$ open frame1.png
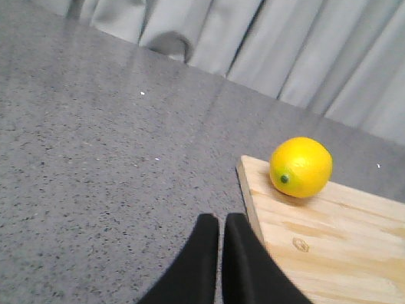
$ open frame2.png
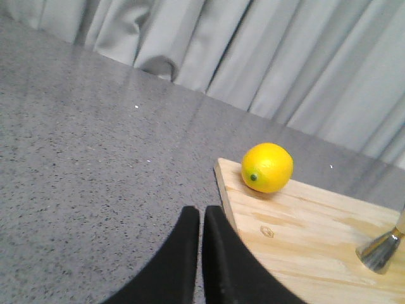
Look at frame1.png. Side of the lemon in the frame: right.
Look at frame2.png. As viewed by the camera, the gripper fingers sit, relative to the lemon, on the left.
